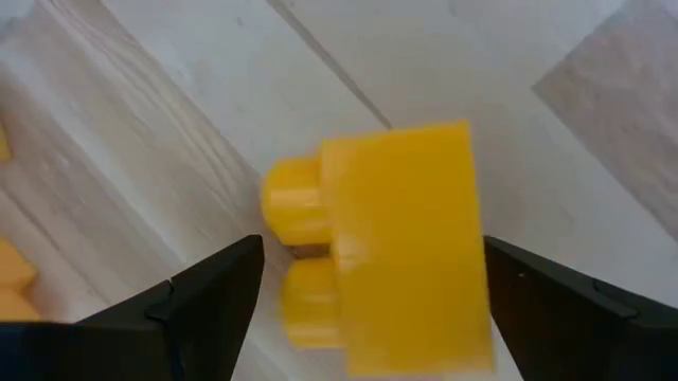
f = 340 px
1. Work out how far the yellow block at <392, 254> is from the camera's viewpoint. Tell me briefly.
8.8 centimetres from the camera.
2. Tell me if the spot at <311, 92> is nearer to the camera than 5 centimetres. Return a boolean.
false
3. The spot at <379, 351> — depth? Tell me briefly.
Looks like 9.0 centimetres.
4. the depth at the spot at <65, 173>? Tell me briefly.
The depth is 12.9 centimetres.
5. If you measured from the camera, would the spot at <100, 290> or the spot at <402, 321> be closer? Tell me briefly.
The spot at <402, 321>, by the look of it.
6. In this picture, how far from the camera is the spot at <68, 232>? Tell me briefly.
About 13.0 centimetres from the camera.
7. Find the depth of the spot at <93, 167>. Tell me briefly.
Somewhere near 12.8 centimetres.
8. Find the distance between the spot at <93, 167> and the yellow block at <392, 254>. Tell me briefly.
Somewhere around 11.6 centimetres.
